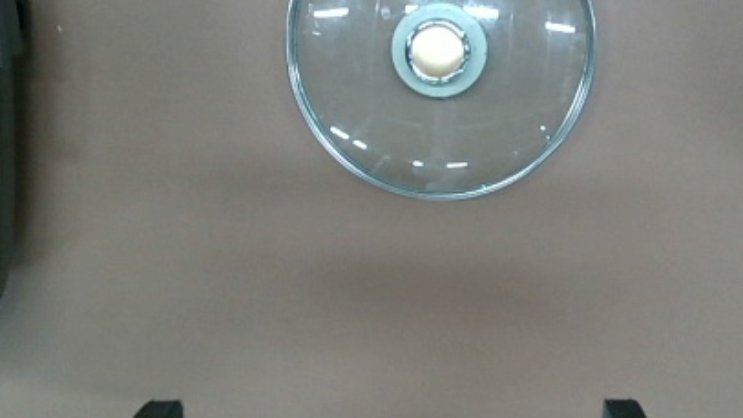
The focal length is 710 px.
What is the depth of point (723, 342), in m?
0.589
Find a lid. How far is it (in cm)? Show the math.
Position in the image: (444, 35)
Edge pixels: (287, 42), (594, 42)
Size in pixels = 594 - 287 = 307 px
Real size ≈ 23.8 cm
Depth = focal length * real size / size in pixels = 710 * 23.8 / 307 = 55.0 cm
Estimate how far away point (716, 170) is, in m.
0.563
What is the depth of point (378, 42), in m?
0.552
